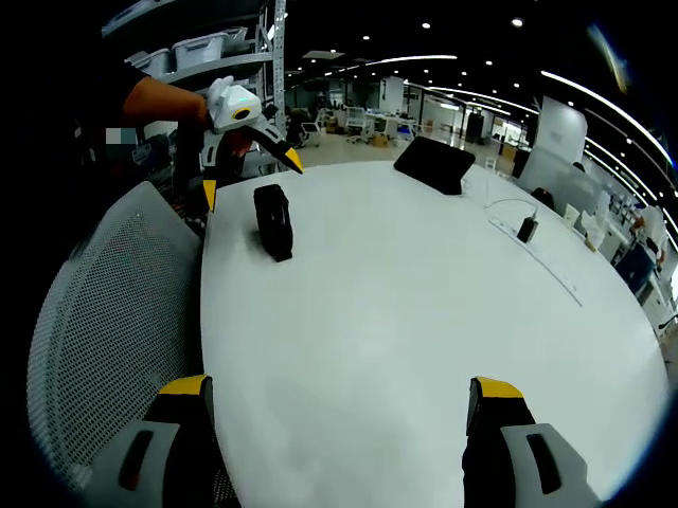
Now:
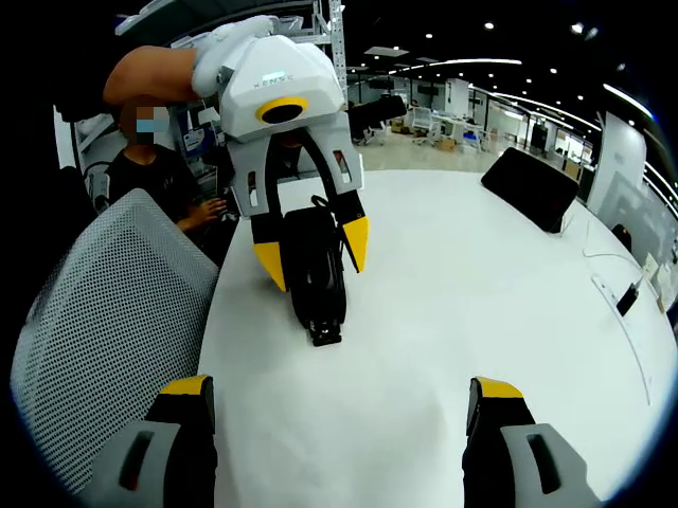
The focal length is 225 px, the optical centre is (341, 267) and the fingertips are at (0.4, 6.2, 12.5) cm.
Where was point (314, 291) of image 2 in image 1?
[275, 226]
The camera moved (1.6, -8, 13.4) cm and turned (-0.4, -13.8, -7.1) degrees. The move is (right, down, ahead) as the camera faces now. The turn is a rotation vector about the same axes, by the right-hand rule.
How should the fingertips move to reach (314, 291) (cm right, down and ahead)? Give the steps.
In image 1: (275, 226)
Lens distortion: small
Without the rotation = (275, 226) rotated by (0.4, 13.8, 7.1) degrees = (336, 222)
Parallax in y = 222 - 291 = -69 px
Pixels from centre = 222 - 267 = -45 px
Depth = (focal length * move down - pixels from centre * move ahead) / parallax = (225 * (-8) - (-45) * 13.4) / (-69) = (-1800 - (-603)) / (-69) = -1197 / (-69) = 17.3 cm
Right of the camera = (x - centre x) * depth / focal length = (314 - 341) * 17.3 / 225 = -2.1 cm
Down from the camera = (y - centre y) * depth / focal length = (291 - 267) * 17.3 / 225 = 1.8 cm
From the fingertips = (right, down, depth) - fingertips = (-2.1, 1.8, 17.3) - (0.4, 6.2, 12.5) = (-2.5, -4.4, 4.8) cm
Between the fingers? no
